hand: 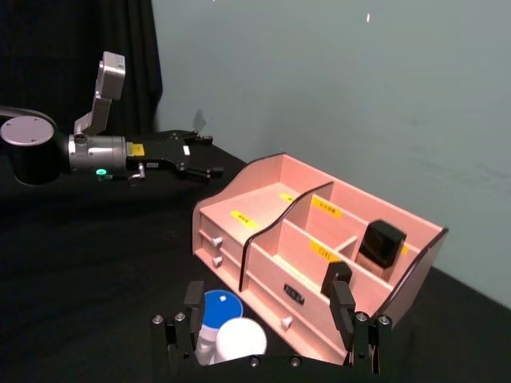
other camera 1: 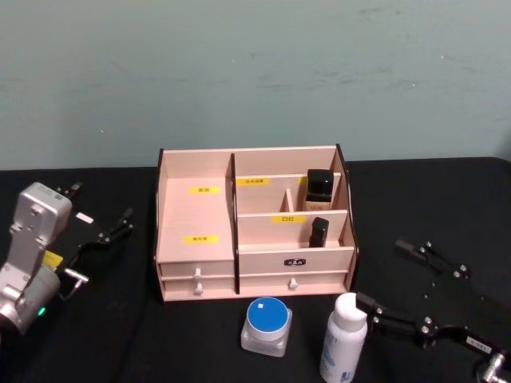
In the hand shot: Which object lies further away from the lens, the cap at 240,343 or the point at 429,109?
point at 429,109

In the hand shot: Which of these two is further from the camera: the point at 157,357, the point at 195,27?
point at 195,27

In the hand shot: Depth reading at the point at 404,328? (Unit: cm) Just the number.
41.0

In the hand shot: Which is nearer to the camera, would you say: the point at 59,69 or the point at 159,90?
point at 59,69

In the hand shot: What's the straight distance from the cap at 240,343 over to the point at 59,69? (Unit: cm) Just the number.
96.4

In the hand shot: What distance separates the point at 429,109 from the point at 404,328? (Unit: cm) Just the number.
32.8

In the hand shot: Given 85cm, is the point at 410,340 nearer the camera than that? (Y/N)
Y

